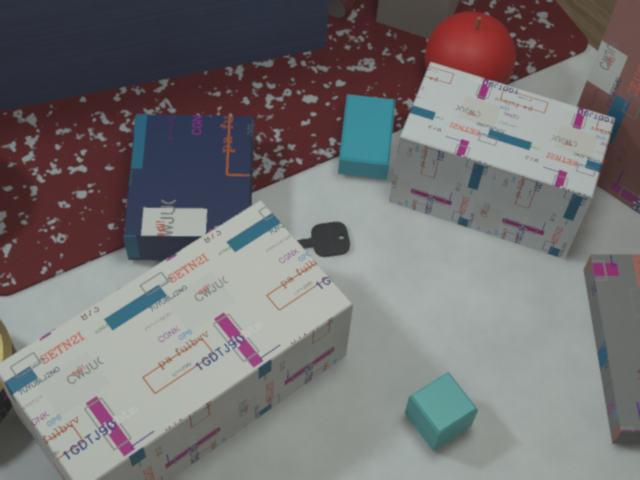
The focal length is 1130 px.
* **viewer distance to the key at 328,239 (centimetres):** 70.2
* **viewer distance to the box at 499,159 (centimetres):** 65.4
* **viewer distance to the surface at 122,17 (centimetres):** 70.1
